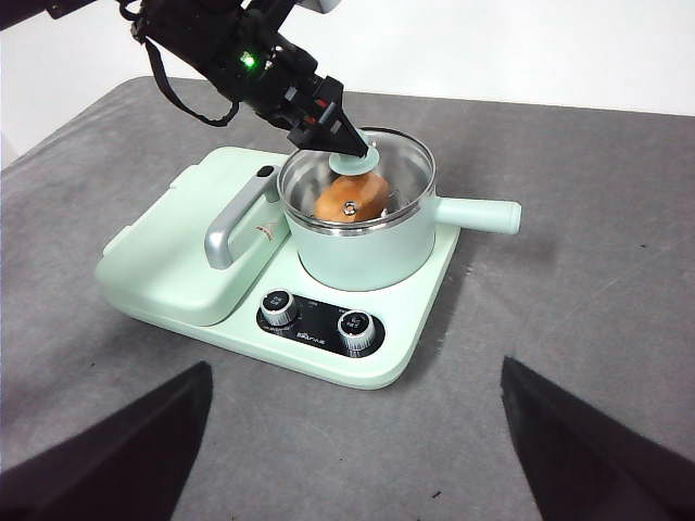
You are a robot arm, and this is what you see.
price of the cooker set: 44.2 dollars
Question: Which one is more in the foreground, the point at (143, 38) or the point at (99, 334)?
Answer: point at (143, 38)

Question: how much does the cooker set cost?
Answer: the cooker set costs 44.2 dollars.

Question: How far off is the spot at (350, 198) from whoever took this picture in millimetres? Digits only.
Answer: 472

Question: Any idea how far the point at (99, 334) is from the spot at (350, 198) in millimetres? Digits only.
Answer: 349

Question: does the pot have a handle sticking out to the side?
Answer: yes, a pale green handle sticks out from its right side.

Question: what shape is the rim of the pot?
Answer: the rim of the pot is round.

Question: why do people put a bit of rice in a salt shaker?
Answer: the rice soaks up moisture so the salt doesn't clump.

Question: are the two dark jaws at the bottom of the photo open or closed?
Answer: they're open

